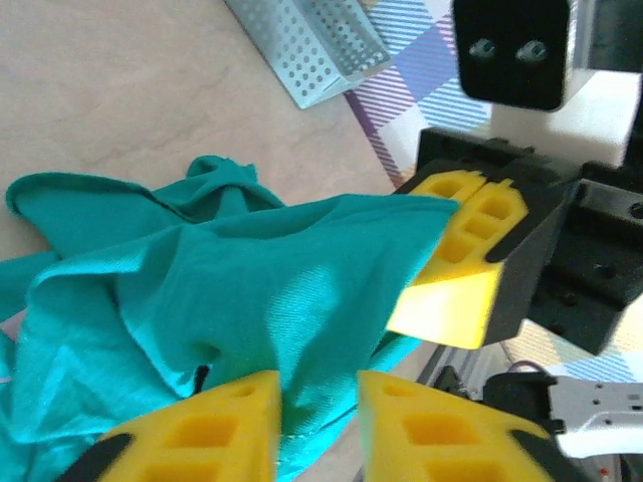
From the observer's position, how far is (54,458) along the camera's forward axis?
0.213 m

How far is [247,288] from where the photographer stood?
97mm

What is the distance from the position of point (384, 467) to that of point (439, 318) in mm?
64

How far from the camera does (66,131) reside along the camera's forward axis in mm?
310

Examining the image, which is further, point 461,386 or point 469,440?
point 461,386

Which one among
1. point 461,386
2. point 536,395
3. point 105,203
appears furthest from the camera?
point 461,386

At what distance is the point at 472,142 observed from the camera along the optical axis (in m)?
0.165

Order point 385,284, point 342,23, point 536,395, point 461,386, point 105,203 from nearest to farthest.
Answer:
point 385,284, point 105,203, point 536,395, point 461,386, point 342,23

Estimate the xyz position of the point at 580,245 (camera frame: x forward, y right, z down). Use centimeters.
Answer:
(14.6, 9.9, 0.1)

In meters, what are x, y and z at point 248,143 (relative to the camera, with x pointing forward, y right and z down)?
(0.456, -0.078, -0.115)

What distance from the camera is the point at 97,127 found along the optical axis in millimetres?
330

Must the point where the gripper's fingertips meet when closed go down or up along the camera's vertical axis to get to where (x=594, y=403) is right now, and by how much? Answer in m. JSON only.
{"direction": "down", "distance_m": 0.116}

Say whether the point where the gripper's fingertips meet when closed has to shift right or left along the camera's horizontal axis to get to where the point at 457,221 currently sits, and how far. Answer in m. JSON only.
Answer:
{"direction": "right", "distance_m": 0.046}

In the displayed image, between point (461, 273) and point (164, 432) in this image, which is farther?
point (461, 273)

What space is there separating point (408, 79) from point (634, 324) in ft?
1.763

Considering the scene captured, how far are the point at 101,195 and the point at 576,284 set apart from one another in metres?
0.283

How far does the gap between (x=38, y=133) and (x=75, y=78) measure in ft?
0.227

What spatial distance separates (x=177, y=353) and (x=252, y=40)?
52.5 cm

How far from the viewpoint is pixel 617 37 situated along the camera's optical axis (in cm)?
11.1

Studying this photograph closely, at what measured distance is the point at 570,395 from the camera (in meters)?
0.379

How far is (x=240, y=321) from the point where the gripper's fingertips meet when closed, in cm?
2.5

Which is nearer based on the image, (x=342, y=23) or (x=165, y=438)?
(x=165, y=438)

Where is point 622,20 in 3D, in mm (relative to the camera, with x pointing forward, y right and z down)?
(109, 85, -62)

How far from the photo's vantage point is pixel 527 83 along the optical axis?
0.396ft

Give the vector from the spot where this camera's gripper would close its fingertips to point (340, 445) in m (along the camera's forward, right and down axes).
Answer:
(0.286, 0.023, 0.161)

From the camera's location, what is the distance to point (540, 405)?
385 millimetres

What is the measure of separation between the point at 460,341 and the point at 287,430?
0.216ft
